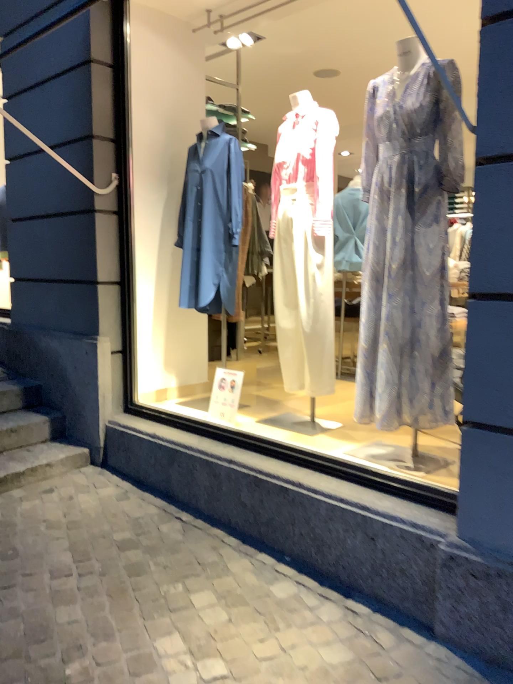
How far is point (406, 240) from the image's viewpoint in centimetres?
239

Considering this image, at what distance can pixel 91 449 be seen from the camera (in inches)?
135

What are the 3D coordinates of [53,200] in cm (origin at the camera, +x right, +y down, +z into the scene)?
(-127, -85, 359)

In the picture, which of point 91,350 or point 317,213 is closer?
point 317,213

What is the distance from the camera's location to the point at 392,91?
2.38 meters

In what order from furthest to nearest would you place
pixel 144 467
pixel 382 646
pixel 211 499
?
pixel 144 467, pixel 211 499, pixel 382 646

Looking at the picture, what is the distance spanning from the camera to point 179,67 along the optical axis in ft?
11.8

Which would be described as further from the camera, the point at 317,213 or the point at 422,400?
the point at 317,213

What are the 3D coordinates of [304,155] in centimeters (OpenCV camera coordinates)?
(25, -90, 285)

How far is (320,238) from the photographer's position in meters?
2.84

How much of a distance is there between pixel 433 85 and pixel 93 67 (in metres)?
1.91

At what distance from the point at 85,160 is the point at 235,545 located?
7.80 feet

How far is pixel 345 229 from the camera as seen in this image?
444 cm

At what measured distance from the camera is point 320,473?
7.90 ft

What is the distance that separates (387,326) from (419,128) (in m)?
0.82

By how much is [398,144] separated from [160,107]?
173 centimetres

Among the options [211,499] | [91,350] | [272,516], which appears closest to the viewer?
[272,516]

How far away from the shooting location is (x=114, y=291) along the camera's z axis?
131 inches

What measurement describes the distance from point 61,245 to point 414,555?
271 centimetres

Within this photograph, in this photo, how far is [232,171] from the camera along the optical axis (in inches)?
128

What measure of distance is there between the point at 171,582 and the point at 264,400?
1.55 metres

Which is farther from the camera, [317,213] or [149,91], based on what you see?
[149,91]

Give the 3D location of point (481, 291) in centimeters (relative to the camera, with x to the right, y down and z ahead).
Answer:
(68, -13, 172)
